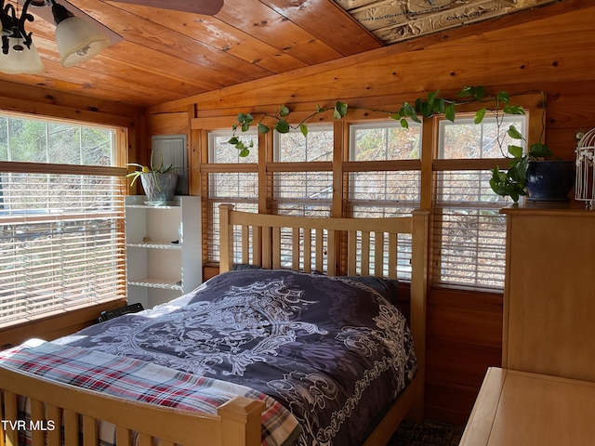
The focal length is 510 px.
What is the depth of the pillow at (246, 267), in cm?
346.9
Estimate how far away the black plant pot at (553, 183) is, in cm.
205.7
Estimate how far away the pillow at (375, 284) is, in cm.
295.5
